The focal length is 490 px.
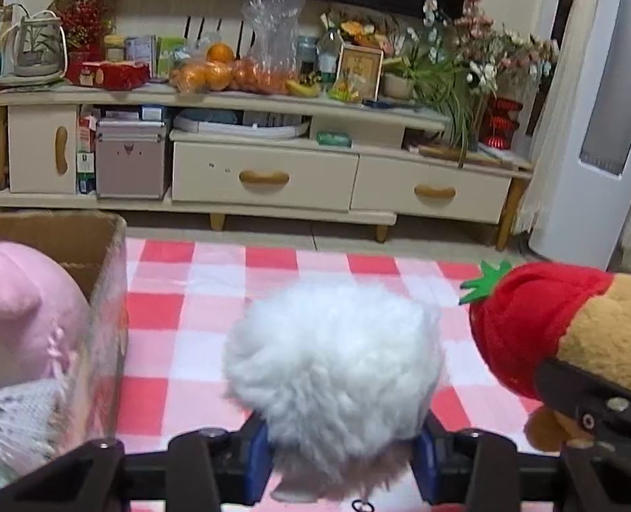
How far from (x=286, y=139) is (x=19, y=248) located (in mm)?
1162

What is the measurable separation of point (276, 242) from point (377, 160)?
369 millimetres

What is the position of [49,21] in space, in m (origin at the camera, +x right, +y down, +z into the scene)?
(-0.785, -0.699, 1.172)

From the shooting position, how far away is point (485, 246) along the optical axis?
62.09 inches

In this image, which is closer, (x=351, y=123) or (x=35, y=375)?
(x=35, y=375)

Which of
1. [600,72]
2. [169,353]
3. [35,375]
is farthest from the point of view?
[600,72]

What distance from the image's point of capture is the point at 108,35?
1.299 meters

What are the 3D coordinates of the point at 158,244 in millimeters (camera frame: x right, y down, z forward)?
(-157, -13, 475)

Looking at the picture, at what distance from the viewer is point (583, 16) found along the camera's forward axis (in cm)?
121.9

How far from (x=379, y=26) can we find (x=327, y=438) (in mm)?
1587

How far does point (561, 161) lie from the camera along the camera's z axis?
4.501 feet

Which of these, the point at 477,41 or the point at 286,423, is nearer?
the point at 286,423

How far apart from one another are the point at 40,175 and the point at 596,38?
168.8cm

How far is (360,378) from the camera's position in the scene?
0.118 m

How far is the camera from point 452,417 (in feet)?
1.041

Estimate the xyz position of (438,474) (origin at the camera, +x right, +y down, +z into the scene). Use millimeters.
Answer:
(27, 48, 99)

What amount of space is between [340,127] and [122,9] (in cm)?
79.9

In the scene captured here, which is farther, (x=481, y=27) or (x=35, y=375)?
(x=481, y=27)

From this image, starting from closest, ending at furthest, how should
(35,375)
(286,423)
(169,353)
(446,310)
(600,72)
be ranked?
(286,423) → (35,375) → (169,353) → (446,310) → (600,72)

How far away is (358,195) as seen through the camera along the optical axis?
55.71 inches

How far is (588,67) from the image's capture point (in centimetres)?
125.2

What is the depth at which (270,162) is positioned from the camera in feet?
4.358

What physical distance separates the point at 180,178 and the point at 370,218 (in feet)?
1.829
